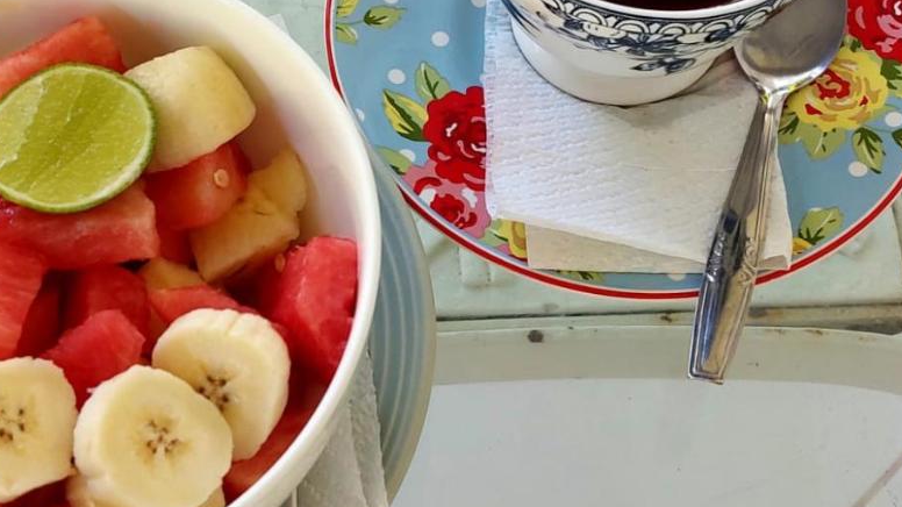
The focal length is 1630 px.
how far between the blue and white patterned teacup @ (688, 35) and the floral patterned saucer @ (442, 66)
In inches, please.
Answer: 3.2 inches.
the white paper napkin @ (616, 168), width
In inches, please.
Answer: 3.2 inches.
